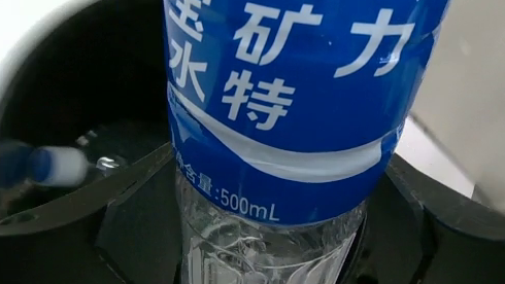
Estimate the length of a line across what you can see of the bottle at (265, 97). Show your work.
Actual size ≈ 5.7 cm
Edges: (168, 97), (413, 97)
Apparent size = 413 - 168 = 245 px
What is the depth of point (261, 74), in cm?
7.6
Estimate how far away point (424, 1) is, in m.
0.075
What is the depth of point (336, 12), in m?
0.070
